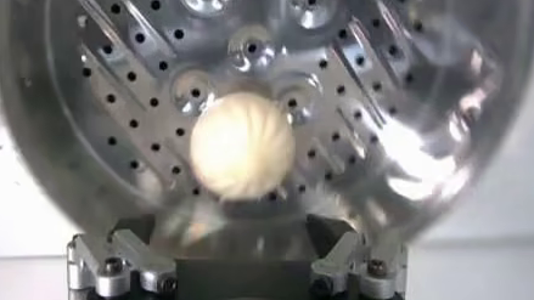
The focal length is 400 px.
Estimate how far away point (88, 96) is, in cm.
28.9
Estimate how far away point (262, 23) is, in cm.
28.9
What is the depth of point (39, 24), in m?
0.255
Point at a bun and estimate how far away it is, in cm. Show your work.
Position in the image: (241, 142)
Opposite edges: (242, 92), (242, 199)
Size in pixels = 199 - 92 = 107 px
Real size ≈ 7.6 cm
Depth = focal length × real size / size in pixels = 400 × 7.6 / 107 = 28.4 cm
